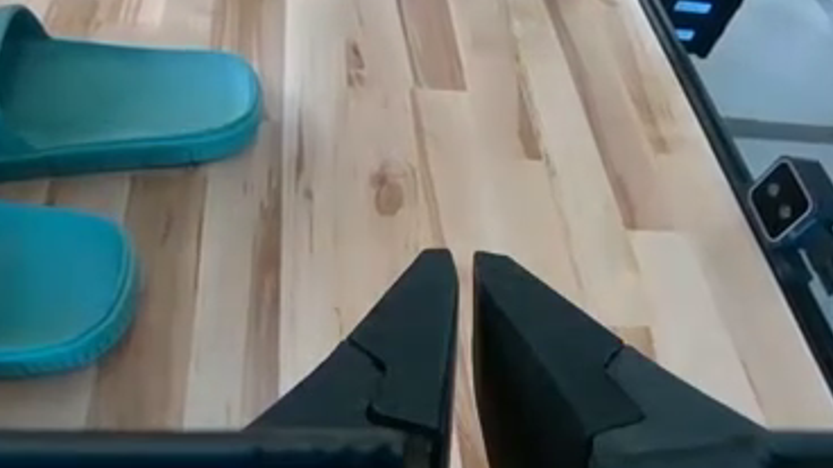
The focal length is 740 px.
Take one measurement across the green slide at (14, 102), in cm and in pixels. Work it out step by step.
Actual size ≈ 10.4 cm
Endpoints: (5, 7), (22, 178)
Size in the image = √((22 - 5)² + (178 - 7)²) = 172 px
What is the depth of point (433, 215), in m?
0.47
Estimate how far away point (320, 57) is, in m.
0.54
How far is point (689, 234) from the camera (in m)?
0.49
